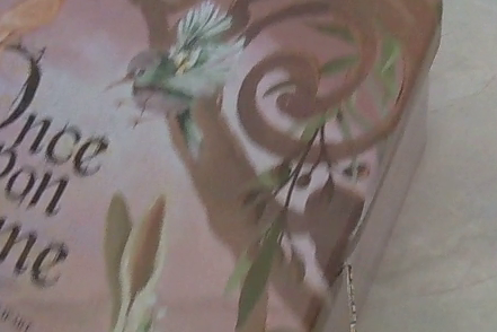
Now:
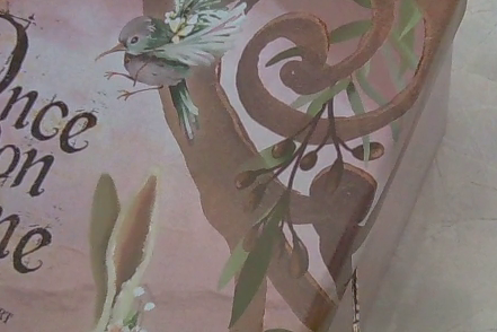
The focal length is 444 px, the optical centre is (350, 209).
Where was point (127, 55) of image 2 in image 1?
moved
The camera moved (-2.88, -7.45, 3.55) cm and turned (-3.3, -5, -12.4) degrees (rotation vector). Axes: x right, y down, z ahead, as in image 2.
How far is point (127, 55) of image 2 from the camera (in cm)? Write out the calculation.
In image 1: it moved, so can't triangulate
Estimated depth ≈ 10.3 cm
